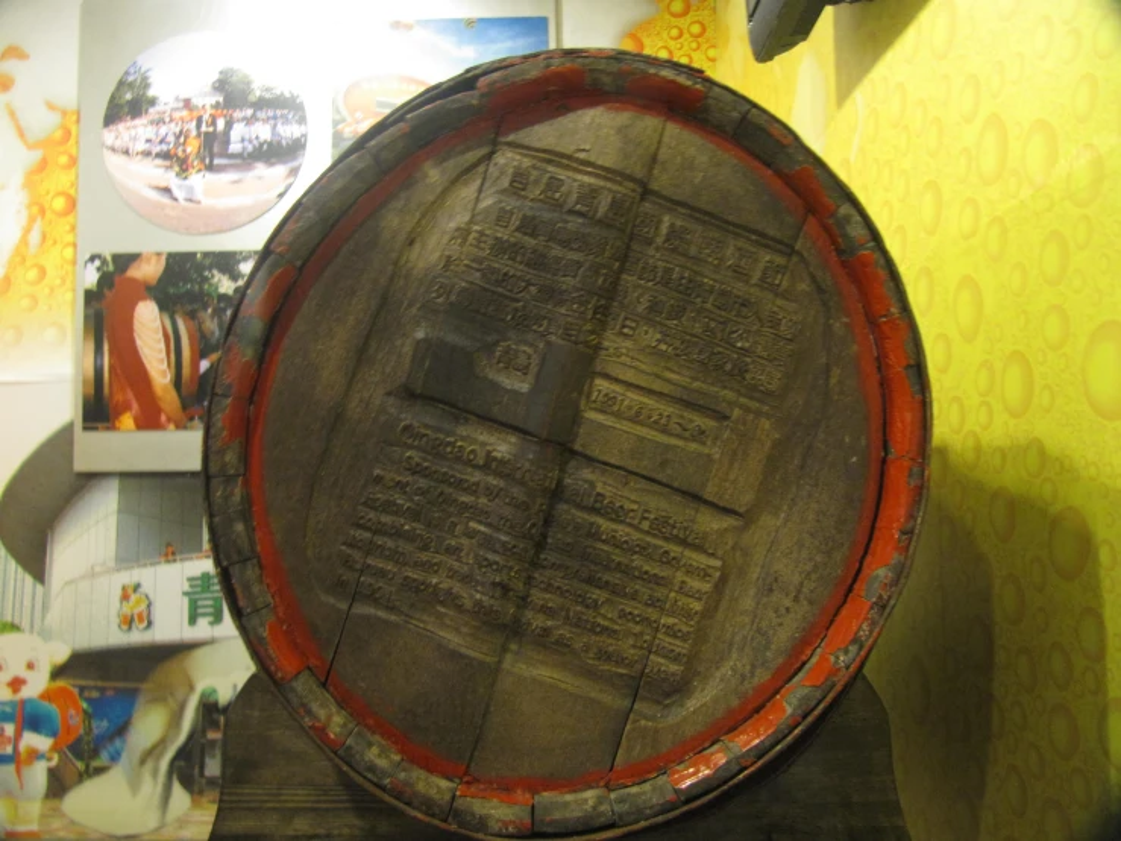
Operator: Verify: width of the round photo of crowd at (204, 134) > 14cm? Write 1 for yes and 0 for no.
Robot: 1
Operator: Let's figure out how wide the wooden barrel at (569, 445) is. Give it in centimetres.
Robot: Roughly 51.5cm
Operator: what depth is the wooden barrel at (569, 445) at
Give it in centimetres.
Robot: Roughly 62.0cm
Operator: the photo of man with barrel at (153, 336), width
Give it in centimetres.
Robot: Roughly 21.5cm
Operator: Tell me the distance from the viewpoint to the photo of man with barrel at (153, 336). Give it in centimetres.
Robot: Roughly 105.6cm
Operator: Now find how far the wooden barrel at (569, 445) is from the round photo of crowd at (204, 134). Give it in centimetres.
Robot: Roughly 68.2cm
